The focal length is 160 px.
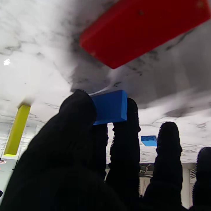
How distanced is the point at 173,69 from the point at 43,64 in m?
0.07

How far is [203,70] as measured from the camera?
0.08 m

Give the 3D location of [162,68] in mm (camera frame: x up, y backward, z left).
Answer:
(20, -82, -30)

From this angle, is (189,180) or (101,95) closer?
(101,95)

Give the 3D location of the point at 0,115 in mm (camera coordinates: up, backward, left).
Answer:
(-11, -184, 113)

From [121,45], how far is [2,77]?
0.09 metres

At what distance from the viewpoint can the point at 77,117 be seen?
0.264ft

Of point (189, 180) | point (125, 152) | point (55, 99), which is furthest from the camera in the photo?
point (189, 180)

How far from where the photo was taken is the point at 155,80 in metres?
0.09

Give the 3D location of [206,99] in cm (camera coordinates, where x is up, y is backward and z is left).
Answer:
(0.4, -10.9, -7.2)

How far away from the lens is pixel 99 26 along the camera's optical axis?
0.06m

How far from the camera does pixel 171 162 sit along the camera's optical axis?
12.6 centimetres

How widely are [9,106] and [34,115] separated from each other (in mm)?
25

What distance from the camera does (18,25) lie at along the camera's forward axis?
0.224 feet

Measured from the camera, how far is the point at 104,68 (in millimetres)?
88

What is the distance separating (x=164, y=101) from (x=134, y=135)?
3.4 centimetres

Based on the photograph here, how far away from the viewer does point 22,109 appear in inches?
5.72

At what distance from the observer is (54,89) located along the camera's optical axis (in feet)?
0.38

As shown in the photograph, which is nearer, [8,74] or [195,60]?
[195,60]

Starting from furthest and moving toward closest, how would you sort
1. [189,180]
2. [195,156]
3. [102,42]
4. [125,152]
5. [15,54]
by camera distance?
[189,180] → [195,156] → [125,152] → [15,54] → [102,42]

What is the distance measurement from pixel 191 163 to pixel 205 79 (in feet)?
1.89

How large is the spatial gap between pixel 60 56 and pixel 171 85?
6.6 centimetres

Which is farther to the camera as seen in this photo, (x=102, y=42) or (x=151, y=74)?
(x=151, y=74)
